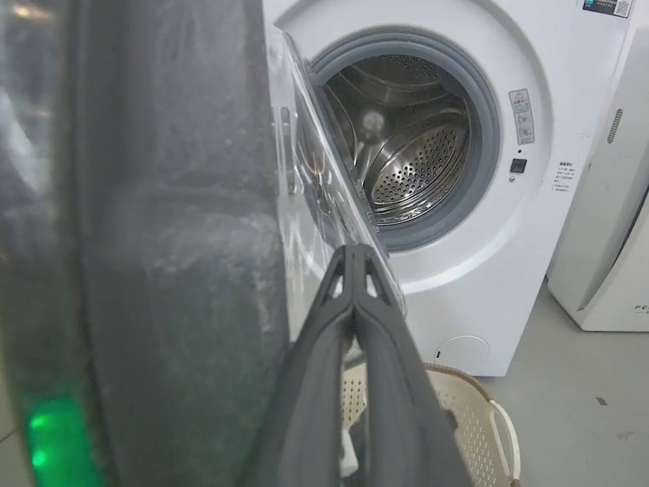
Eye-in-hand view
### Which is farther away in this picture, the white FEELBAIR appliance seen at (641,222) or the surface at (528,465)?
The more distant is the white FEELBAIR appliance seen at (641,222).

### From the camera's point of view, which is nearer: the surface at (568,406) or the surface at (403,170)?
Pretty sure it's the surface at (568,406).

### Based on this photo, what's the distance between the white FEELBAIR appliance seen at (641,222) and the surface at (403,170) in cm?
roughly 55.9 cm

